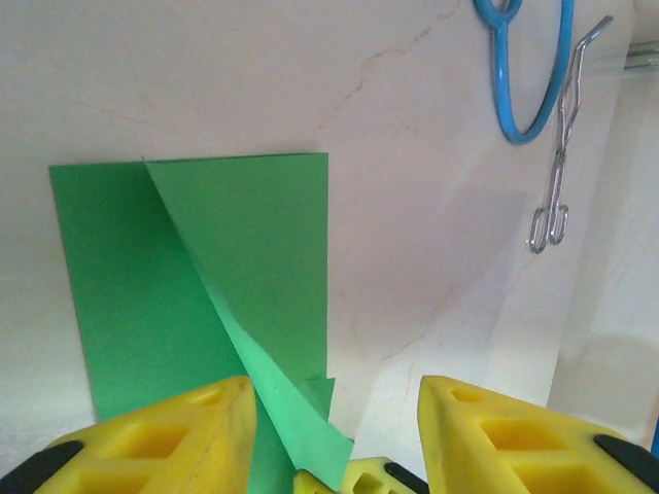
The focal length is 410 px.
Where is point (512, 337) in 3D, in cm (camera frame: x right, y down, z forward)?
(18.6, 9.3, 41.2)

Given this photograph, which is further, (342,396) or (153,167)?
(342,396)

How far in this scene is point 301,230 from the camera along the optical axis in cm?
16.9

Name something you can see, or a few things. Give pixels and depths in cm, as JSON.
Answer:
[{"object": "green sheet", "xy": [237, 247], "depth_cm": 14.7}]

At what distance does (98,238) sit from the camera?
4.43 inches

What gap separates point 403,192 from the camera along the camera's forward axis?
22.1 cm

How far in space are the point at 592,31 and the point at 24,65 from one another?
18.51 inches

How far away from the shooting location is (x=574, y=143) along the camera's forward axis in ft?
1.49

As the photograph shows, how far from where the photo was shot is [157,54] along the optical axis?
0.12 meters

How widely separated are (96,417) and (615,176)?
2.534 ft

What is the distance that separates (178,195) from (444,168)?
0.571 feet

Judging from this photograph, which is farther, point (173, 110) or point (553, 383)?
point (553, 383)

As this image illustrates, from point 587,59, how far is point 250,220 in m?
0.47

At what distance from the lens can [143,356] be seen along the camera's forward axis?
0.13 m

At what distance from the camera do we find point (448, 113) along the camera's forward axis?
243 millimetres

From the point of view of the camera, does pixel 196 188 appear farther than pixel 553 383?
No

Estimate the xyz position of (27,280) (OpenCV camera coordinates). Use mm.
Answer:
(-77, 9, 102)

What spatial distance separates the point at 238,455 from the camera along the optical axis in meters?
0.08
